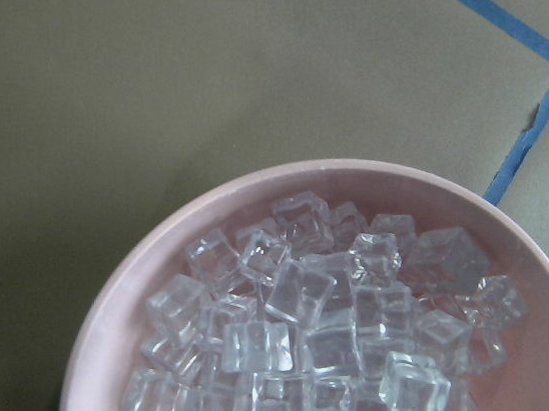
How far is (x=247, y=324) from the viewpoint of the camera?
201 mm

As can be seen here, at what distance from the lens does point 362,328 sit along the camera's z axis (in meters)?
0.206

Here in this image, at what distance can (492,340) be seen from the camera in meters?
0.215

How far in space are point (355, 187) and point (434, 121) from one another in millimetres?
99

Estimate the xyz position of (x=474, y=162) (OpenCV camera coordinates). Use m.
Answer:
(0.117, -0.025, 0.274)

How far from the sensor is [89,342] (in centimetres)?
16.3

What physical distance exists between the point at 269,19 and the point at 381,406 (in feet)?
0.670

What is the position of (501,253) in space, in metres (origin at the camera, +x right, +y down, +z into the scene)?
(0.093, 0.020, 0.192)

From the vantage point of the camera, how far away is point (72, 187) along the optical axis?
0.829ft

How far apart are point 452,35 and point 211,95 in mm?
141

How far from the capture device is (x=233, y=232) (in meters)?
0.222

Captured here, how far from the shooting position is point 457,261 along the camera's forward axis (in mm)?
203

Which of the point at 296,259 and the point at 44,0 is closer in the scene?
the point at 296,259

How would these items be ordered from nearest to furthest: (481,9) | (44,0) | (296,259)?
1. (296,259)
2. (44,0)
3. (481,9)

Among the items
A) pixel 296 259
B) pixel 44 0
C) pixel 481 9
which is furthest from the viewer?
pixel 481 9

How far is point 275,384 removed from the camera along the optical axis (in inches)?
8.15

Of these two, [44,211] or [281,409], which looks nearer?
[281,409]

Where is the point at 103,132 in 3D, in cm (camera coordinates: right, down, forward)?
(-9.4, -4.0, 25.2)

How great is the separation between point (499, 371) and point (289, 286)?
11.2cm

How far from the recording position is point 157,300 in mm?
212

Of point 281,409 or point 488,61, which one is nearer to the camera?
point 281,409

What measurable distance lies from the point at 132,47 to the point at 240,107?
6.7 centimetres
